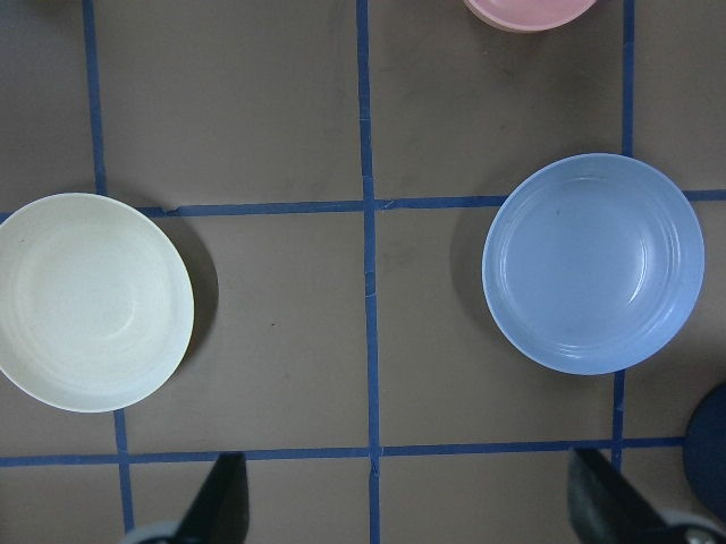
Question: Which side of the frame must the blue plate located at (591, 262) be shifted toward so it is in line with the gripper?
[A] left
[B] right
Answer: A

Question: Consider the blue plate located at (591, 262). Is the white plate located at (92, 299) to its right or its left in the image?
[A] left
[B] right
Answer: A

